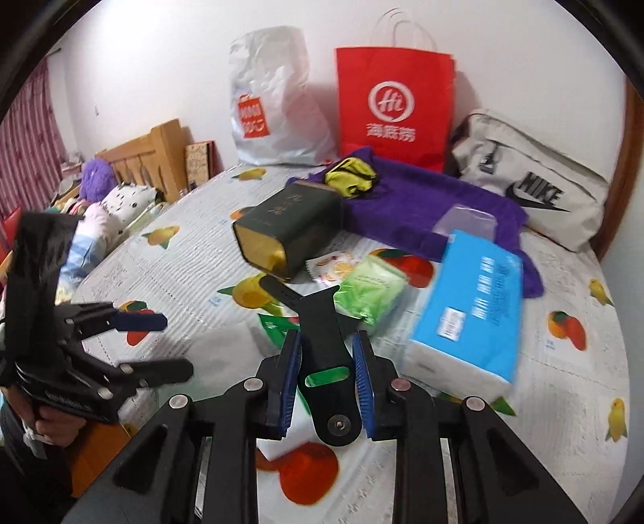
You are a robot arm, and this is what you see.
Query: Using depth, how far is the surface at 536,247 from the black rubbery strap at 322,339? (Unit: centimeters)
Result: Approx. 40.7 centimeters
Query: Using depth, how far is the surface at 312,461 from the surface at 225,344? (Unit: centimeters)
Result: Approx. 13.5 centimeters
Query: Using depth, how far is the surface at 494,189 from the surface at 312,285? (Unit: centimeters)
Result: Approx. 37.4 centimeters
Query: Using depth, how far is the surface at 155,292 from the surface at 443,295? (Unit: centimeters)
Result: Approx. 33.4 centimeters
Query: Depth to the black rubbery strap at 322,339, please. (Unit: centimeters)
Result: Approx. 12.6 centimeters
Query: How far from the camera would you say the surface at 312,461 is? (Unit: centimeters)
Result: Approx. 14.6 centimeters
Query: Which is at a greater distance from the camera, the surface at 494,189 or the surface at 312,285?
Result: The surface at 494,189
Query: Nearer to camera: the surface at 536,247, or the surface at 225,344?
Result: The surface at 225,344
